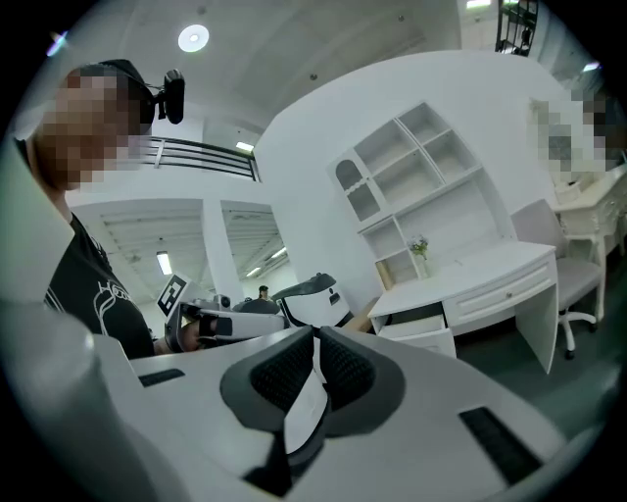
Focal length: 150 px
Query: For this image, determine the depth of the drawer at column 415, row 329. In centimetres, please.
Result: 67.2 cm
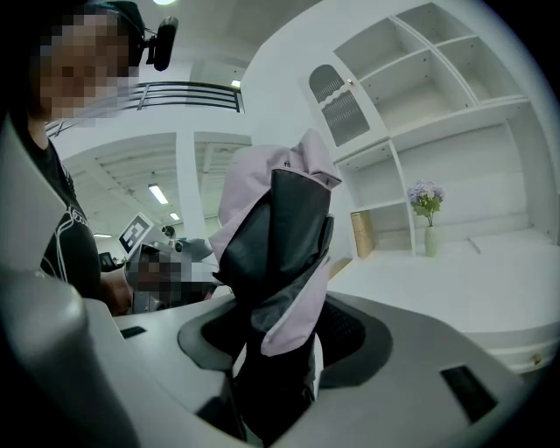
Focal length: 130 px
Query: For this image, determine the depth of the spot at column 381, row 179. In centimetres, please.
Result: 64.1 cm
